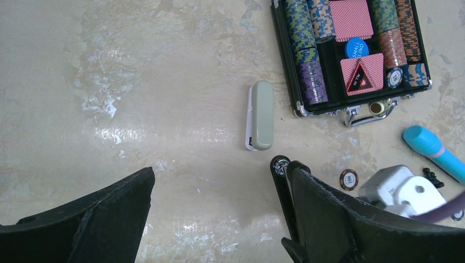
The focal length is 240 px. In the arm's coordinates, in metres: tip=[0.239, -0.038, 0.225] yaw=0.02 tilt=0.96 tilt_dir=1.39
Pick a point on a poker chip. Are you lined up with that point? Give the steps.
Poker chip: at (349, 176)
Spot straight below the gripper: (190, 162)
Error right in the image ≈ 0.288 m
Error up in the image ≈ -0.028 m
Image right, in the arm's axes = (cos(yaw), sin(yaw)) = (cos(0.02), sin(0.02)) = (1.000, 0.020)
Image up, in the arm's axes = (-sin(yaw), cos(yaw)) = (-0.020, 1.000)
Move = error right · image right + error up · image up = 0.288 · (1.000, 0.020) + (-0.028) · (-0.020, 1.000) = (0.289, -0.022) m
Target = tip + move = (0.239, -0.038) + (0.289, -0.022) = (0.528, -0.060) m
Distance to move = √(0.289² + (-0.022)²) = 0.290 m
Lined up (within 0.02 m)? 0.290 ≥ 0.02, so no
